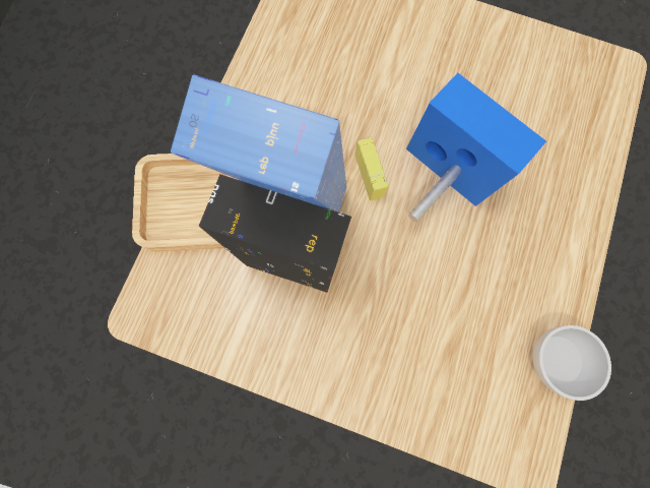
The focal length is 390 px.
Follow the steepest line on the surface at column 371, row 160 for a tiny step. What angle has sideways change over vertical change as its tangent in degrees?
89

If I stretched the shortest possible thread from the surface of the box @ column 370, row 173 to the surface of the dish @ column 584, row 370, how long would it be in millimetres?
198

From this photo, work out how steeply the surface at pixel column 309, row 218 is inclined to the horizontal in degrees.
0

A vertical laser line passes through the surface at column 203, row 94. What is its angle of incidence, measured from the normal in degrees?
16

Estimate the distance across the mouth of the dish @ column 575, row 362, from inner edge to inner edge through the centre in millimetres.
59

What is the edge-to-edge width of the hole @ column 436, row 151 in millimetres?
25

